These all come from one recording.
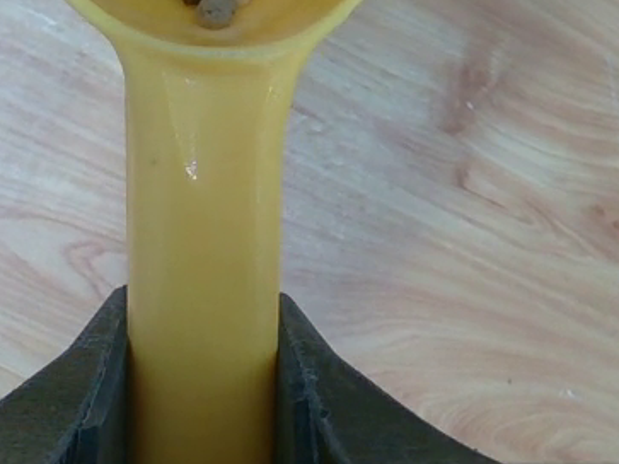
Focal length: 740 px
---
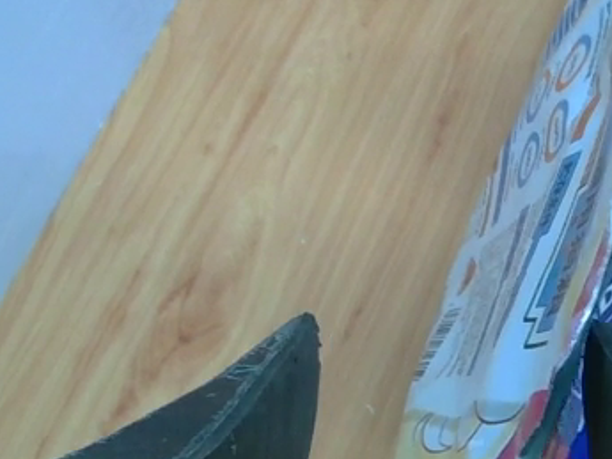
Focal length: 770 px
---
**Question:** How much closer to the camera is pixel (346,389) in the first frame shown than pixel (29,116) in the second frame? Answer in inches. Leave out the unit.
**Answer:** 19.1

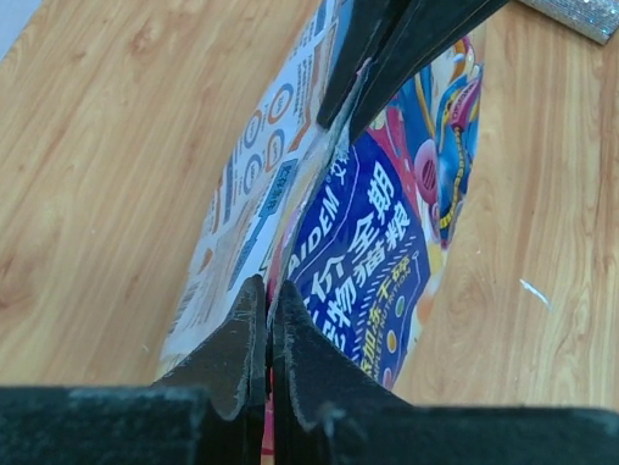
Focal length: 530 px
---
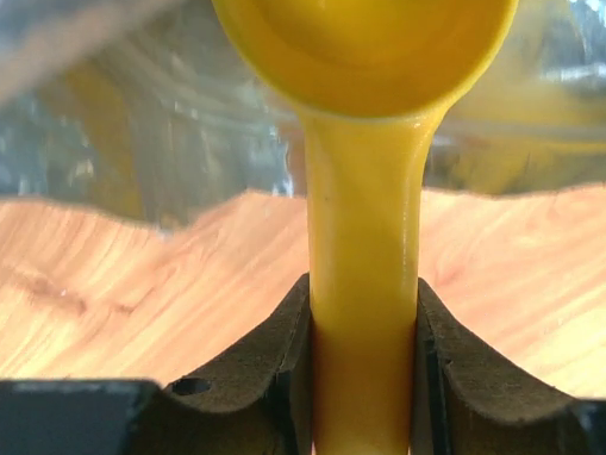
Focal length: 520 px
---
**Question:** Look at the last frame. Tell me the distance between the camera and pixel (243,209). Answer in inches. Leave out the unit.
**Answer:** 8.3

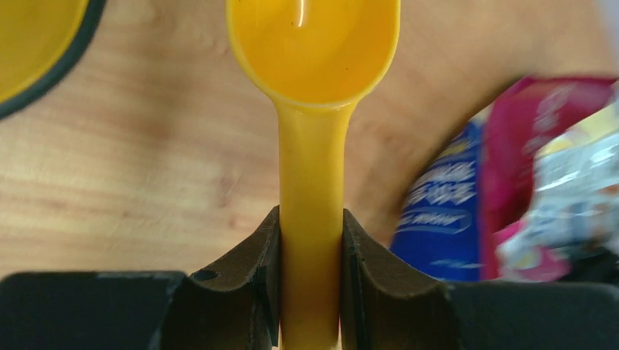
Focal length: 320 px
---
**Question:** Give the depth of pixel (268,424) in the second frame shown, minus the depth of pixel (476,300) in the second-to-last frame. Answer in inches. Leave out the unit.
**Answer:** -4.3

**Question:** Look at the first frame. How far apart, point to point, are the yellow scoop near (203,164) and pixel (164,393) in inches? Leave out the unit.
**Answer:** 1.3

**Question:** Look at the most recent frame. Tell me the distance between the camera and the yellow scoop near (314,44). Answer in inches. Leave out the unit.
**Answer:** 4.2

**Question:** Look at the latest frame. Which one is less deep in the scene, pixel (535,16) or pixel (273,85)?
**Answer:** pixel (273,85)

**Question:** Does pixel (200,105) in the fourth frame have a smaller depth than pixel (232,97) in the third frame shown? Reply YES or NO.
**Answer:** YES.

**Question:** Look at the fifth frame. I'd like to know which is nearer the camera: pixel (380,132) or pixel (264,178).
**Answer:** pixel (264,178)

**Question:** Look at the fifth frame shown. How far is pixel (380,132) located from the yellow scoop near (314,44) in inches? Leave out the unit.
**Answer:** 8.6

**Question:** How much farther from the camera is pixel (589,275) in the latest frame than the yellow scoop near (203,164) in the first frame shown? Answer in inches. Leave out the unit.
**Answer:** 8.4

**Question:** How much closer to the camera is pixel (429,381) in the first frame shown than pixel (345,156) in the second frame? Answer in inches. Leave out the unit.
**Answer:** 9.1

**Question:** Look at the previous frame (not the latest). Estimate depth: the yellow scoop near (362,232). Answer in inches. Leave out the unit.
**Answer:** 4.0

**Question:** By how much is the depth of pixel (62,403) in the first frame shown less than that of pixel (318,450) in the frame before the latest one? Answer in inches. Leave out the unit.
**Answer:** 1.0

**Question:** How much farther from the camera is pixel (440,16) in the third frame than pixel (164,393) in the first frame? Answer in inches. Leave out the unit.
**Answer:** 1.2

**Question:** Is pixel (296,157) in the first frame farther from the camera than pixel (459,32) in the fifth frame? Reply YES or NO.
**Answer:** NO.

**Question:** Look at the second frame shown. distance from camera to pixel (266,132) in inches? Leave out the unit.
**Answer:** 22.8

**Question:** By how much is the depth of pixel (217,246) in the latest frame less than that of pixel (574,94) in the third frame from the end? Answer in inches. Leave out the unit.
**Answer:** 10.8

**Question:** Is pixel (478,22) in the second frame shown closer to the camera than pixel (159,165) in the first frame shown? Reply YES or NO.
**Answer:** NO.

